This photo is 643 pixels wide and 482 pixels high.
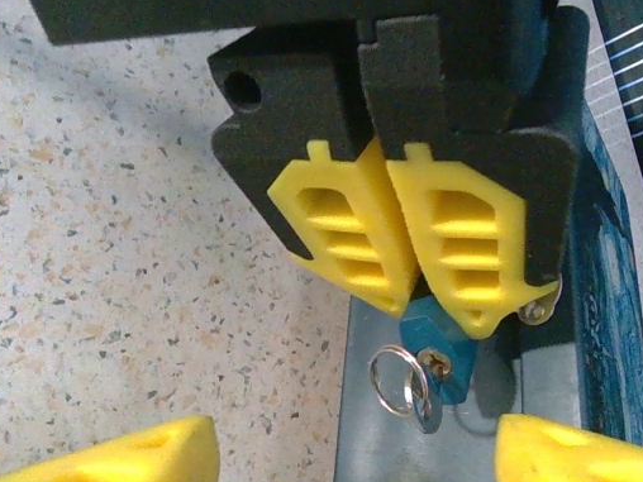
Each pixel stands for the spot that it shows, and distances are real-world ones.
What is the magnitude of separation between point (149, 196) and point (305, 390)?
89 millimetres

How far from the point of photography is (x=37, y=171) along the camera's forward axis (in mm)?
149

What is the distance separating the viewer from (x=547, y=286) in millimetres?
86

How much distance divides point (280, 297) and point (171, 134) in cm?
7.1

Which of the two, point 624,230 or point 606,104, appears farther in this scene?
point 606,104

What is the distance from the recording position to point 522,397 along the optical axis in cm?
12.4

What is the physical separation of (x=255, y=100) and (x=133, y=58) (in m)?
0.12

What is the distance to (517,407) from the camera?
0.413 feet

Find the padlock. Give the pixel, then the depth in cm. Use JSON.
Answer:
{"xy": [423, 324], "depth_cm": 10.6}

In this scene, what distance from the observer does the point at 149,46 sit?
183 millimetres

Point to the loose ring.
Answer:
(391,383)

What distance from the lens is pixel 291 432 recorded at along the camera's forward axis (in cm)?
17.7

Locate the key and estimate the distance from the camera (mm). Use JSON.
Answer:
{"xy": [428, 413], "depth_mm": 106}

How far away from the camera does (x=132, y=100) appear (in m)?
0.17

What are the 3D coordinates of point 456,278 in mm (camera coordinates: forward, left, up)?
(96, -27, -7)

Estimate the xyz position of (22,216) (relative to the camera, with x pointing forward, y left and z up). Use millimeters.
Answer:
(144, 84, 7)

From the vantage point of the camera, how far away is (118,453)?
0.08 m

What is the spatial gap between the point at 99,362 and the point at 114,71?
96 mm

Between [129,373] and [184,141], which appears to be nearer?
[129,373]
